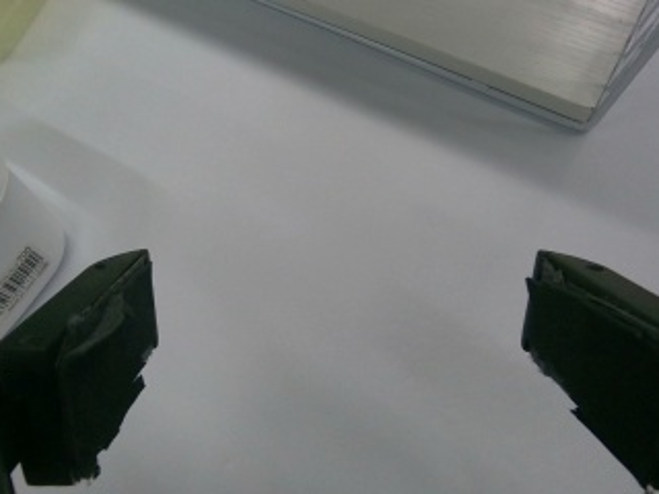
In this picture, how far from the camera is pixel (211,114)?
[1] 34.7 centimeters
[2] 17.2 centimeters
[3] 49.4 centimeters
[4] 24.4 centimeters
[4] 24.4 centimeters
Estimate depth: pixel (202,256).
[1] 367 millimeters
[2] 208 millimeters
[2] 208 millimeters
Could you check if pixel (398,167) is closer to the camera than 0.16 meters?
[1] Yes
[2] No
[2] No
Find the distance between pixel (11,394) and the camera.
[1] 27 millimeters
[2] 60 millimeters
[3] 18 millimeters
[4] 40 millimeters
[2] 60 millimeters
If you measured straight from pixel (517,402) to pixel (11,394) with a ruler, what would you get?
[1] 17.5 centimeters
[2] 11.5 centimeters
[1] 17.5 centimeters
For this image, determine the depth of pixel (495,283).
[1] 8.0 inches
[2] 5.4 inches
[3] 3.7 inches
[1] 8.0 inches
